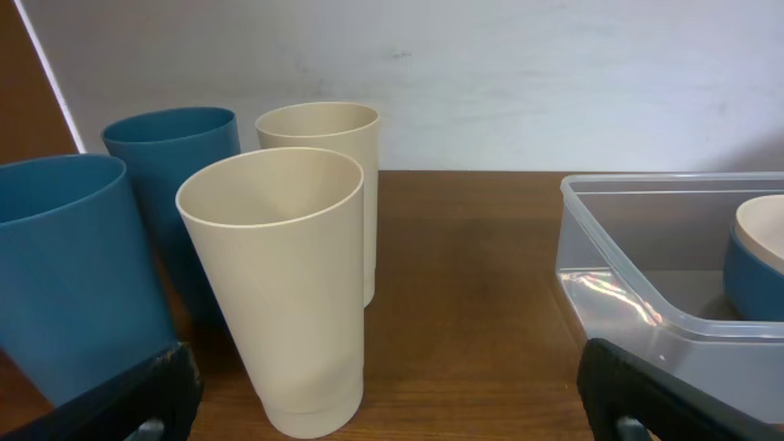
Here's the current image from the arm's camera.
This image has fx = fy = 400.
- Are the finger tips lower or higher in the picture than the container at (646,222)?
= lower
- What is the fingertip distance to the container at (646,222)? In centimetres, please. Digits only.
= 36.7
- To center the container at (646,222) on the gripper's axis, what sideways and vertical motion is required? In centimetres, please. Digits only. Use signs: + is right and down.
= 23.8, 9.2
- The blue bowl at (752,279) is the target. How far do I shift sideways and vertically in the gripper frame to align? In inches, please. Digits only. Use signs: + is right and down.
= 10.6, 3.8
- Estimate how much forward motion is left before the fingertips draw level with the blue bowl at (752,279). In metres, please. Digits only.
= 0.177
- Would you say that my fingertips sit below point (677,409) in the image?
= no
